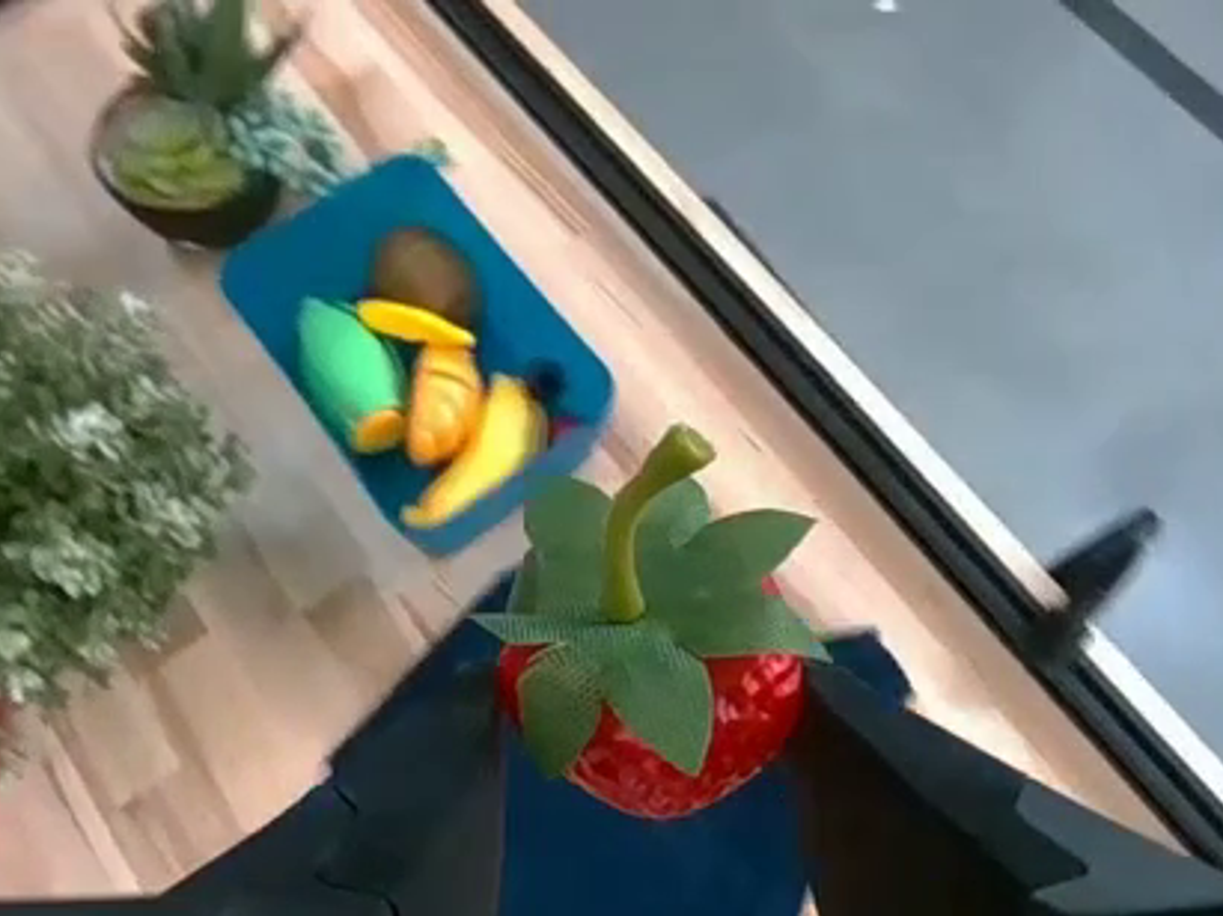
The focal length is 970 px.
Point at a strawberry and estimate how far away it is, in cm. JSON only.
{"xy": [650, 679], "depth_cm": 9.1}
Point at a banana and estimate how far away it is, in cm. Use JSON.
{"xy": [510, 432], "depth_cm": 49.2}
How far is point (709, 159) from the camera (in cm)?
160.8
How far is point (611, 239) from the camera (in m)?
0.560
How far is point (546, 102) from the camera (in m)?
0.581
